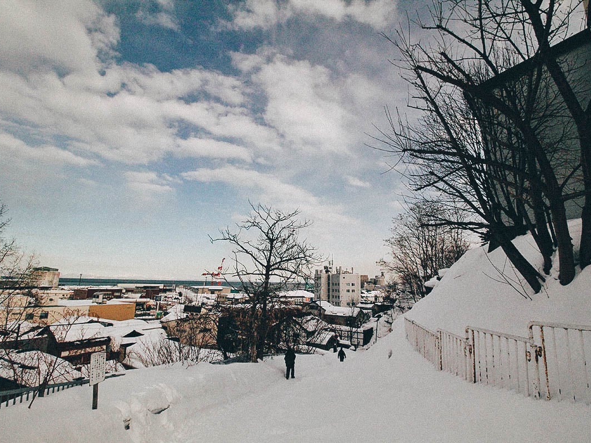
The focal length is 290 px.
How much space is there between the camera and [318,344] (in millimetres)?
32729

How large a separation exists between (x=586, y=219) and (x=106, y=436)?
9337 mm

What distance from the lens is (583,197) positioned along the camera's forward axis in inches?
434

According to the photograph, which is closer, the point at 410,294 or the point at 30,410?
the point at 30,410

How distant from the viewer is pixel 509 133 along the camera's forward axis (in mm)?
6710

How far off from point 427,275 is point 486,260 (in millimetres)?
20784

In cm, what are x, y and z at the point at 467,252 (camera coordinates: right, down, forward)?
(947, 172, 1593)

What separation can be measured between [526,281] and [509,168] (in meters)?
3.08

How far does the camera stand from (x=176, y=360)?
61.8ft

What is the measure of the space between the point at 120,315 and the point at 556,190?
60016 mm

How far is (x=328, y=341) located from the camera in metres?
33.8

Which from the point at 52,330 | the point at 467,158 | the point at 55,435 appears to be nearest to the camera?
the point at 55,435

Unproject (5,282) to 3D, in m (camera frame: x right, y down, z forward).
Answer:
(-14.88, 3.11, 15.07)

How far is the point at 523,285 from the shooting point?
6.85 meters

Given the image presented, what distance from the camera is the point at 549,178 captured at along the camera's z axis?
4954 mm

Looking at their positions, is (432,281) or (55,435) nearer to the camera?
(55,435)

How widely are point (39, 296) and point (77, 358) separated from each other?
21.5 feet

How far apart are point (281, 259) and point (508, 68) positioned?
38.5ft

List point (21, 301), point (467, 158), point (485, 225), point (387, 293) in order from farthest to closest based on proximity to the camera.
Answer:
point (387, 293) > point (21, 301) > point (485, 225) > point (467, 158)

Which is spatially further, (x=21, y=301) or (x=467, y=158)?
(x=21, y=301)

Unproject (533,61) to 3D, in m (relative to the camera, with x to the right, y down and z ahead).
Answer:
(4.43, -2.99, 5.37)

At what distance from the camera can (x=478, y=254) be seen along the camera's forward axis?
41.5ft

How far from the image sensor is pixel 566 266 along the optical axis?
547 centimetres
